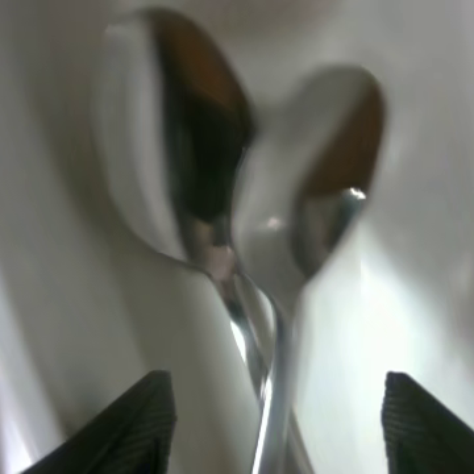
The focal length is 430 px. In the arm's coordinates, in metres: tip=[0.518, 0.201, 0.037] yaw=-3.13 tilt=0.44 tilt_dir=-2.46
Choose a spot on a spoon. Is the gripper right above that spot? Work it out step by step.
Spoon: pixel (310, 162)
Spot straight below the gripper: (230, 331)
Error right in the image ~ 0.020 m
Error up in the image ~ 0.051 m
Image right, in the arm's axes = (cos(yaw), sin(yaw)) = (cos(-3.13), sin(-3.13)) = (-1.000, -0.012)
Image up, in the arm's axes = (-sin(yaw), cos(yaw)) = (0.012, -1.000)
Move = error right * image right + error up * image up = 0.020 * (-1.000, -0.012) + 0.051 * (0.012, -1.000) = (-0.019, -0.051) m
Target = tip + move = (0.518, 0.201) + (-0.019, -0.051) = (0.499, 0.150) m
Distance to move = sqrt((-0.019)**2 + (-0.051)**2) = 0.054 m
Lined up (within 0.02 m)? 0.054 >= 0.02, so no
